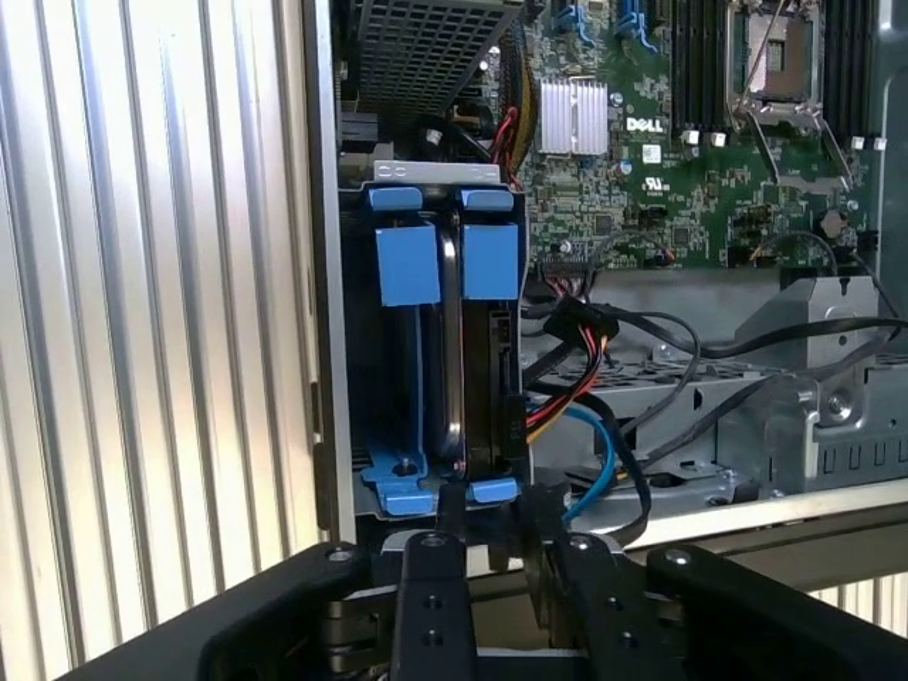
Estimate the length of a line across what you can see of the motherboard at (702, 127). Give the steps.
Real size ≈ 15.1 cm
Endpoints: (702, 36), (702, 267)
Size in pixels = 267 - 36 = 231 px
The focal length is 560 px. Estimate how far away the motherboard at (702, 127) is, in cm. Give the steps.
Depth = focal length · real size / size in pixels = 560 · 15.1 / 231 = 36.6 cm
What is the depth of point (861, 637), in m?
0.08
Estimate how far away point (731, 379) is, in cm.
30.4
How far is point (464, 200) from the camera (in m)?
0.19
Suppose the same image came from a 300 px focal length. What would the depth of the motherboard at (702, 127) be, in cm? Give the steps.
Depth = focal length · real size / size in pixels = 300 · 15.1 / 231 = 19.6 cm
